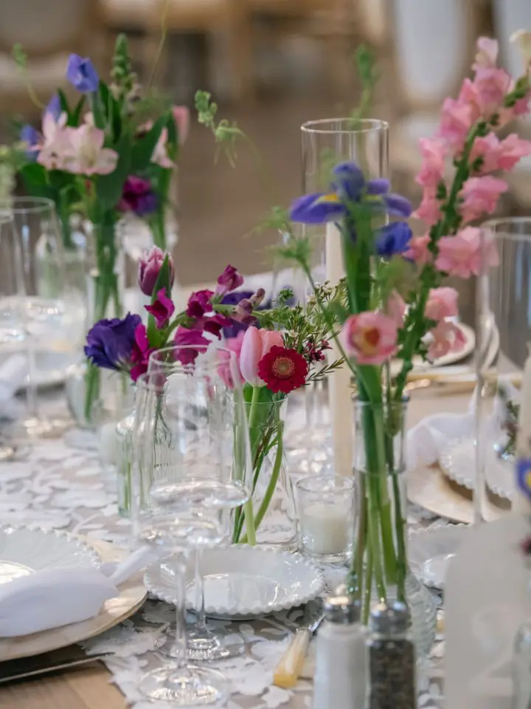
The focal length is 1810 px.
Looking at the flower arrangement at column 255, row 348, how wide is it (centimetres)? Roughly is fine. around 20 cm
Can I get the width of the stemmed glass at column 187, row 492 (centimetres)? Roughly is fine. around 8 cm
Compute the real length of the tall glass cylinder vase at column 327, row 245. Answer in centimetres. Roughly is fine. around 31 cm
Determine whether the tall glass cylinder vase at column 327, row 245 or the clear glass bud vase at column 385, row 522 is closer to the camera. the clear glass bud vase
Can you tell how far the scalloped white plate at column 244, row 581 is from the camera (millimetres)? around 1389 mm
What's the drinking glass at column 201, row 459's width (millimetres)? around 68 mm
